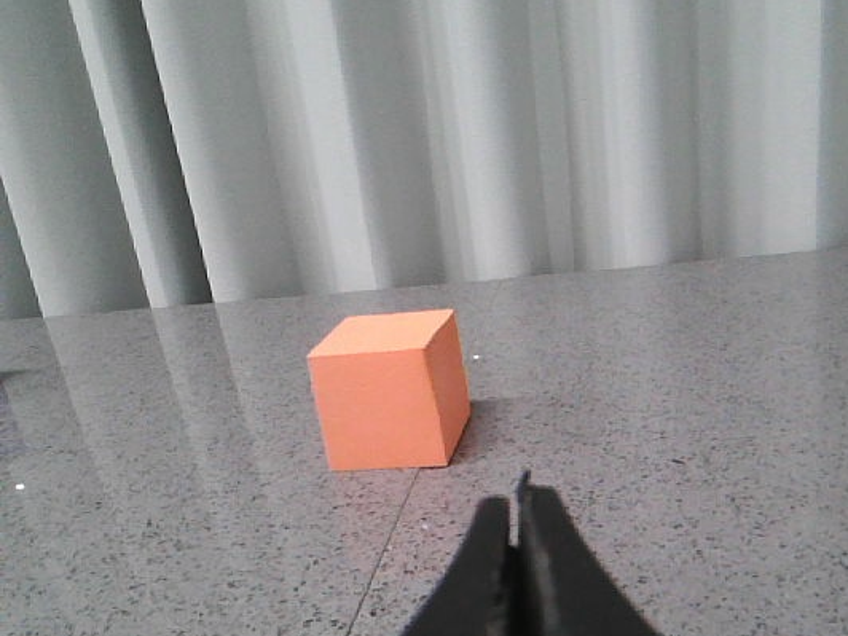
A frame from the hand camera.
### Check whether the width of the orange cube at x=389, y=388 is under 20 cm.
yes

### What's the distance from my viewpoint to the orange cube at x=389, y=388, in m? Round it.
Around 0.37 m.

